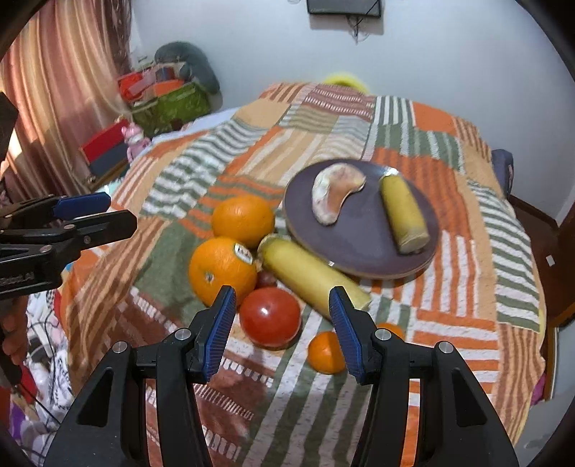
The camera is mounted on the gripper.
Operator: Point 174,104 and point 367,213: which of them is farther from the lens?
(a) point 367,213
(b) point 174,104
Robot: b
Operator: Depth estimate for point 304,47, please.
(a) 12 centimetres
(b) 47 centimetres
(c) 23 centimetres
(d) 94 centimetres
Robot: d
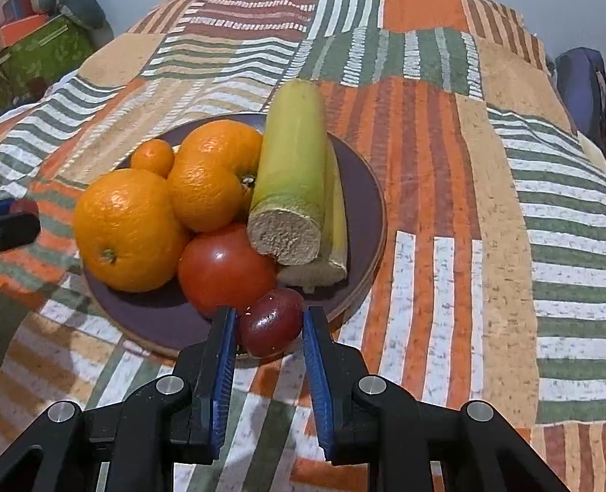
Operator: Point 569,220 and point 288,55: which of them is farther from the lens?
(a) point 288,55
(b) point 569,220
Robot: a
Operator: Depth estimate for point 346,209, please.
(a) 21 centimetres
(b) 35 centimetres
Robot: a
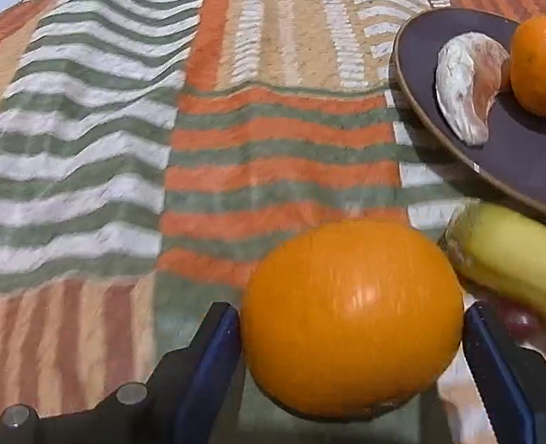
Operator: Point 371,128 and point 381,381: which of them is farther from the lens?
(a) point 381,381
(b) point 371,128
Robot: b
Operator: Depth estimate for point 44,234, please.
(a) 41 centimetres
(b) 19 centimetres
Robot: b
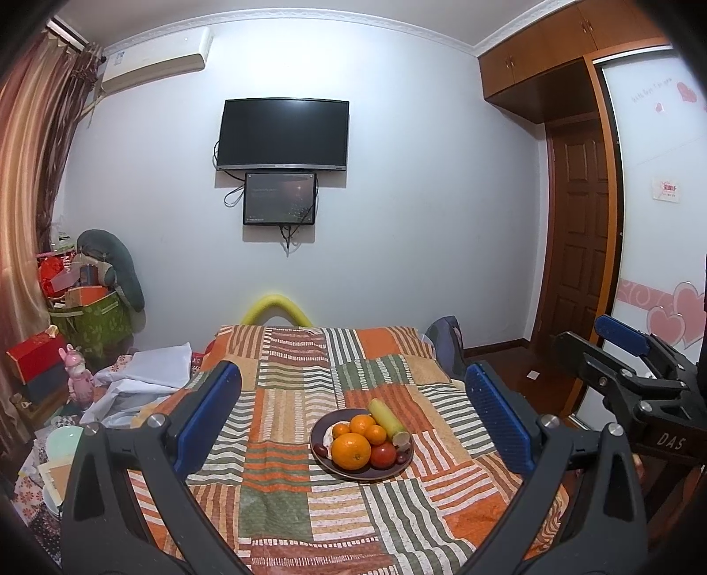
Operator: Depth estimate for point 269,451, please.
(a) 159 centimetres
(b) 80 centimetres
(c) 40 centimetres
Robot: c
